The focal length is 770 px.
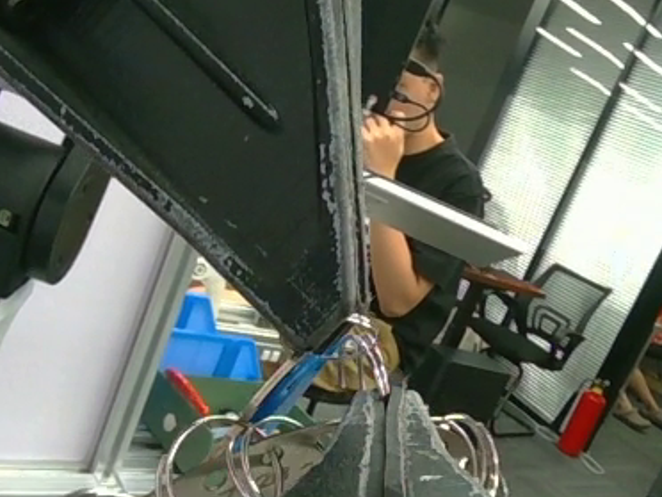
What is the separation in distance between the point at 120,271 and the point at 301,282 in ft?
2.261

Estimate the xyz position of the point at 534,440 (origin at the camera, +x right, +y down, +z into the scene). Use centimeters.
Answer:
(112.8, 106.3, 410.4)

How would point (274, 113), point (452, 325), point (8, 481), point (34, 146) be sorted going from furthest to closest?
point (452, 325), point (8, 481), point (34, 146), point (274, 113)

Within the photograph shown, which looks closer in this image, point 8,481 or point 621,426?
point 8,481

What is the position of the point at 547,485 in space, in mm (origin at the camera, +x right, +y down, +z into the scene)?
(1039, 1137, 3542)

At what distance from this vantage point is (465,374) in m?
3.370

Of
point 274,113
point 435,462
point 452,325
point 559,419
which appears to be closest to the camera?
point 435,462

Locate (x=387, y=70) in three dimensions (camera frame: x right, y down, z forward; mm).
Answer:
(69, -210, 932)

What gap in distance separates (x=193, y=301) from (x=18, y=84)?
41.79 inches

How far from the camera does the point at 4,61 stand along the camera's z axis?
12.8cm

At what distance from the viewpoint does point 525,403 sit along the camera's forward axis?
14.568 feet

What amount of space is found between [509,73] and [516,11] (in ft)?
1.346

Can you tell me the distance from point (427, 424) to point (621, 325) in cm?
436.9

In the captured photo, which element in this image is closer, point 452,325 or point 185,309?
point 185,309

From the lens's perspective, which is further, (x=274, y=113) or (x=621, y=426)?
(x=621, y=426)

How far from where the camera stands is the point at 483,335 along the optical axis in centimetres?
412.8

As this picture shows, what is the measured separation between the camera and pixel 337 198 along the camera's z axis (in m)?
0.127

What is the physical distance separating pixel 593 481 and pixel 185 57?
4142 mm

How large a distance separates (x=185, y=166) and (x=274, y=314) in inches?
1.14

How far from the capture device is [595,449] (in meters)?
4.168

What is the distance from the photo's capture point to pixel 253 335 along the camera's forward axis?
1.426 meters

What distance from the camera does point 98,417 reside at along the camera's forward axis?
2.747 feet

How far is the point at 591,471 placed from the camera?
155.12 inches
